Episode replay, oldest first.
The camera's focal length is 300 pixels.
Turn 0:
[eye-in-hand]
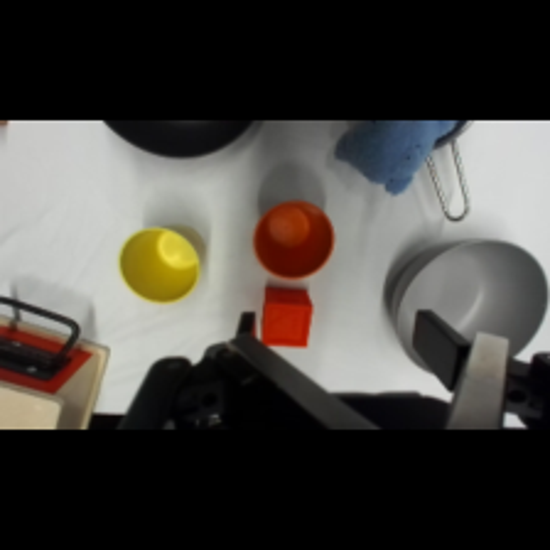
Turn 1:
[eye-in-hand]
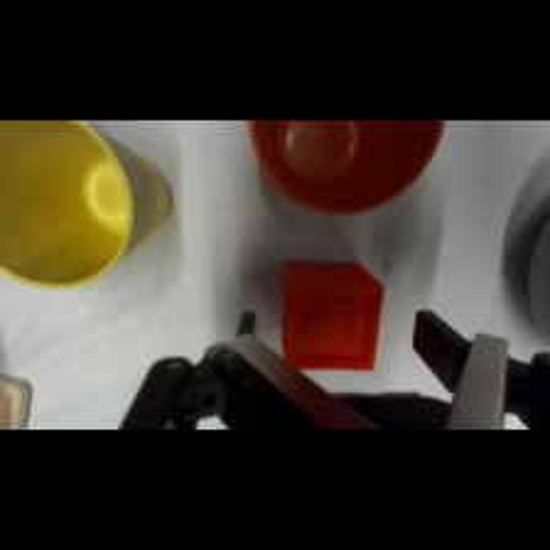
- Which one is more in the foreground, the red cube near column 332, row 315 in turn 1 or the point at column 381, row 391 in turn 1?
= red cube near column 332, row 315 in turn 1
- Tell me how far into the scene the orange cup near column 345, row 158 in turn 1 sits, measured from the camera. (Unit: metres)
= 0.195
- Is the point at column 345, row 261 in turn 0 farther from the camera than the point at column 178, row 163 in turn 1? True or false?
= true
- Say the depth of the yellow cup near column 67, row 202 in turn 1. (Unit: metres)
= 0.186
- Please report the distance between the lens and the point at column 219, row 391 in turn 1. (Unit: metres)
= 0.103
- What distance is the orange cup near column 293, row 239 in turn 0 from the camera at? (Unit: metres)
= 0.368
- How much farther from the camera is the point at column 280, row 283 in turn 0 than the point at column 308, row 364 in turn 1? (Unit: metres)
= 0.205
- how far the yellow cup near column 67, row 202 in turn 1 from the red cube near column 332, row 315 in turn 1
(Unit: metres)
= 0.179
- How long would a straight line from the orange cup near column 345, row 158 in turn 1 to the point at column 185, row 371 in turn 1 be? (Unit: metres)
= 0.165
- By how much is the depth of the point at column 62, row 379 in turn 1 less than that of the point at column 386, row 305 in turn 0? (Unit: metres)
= 0.166
